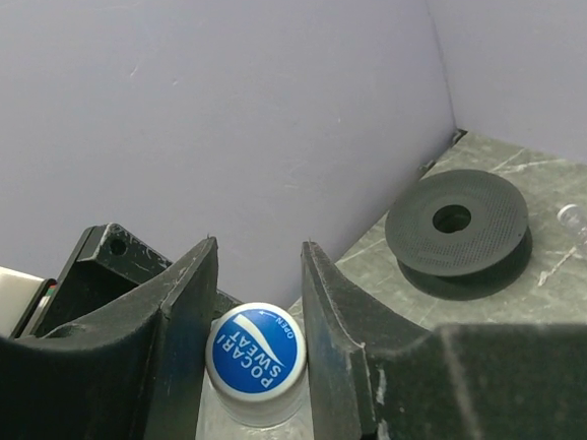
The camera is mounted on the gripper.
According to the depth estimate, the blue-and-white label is 12.2 centimetres from the camera.
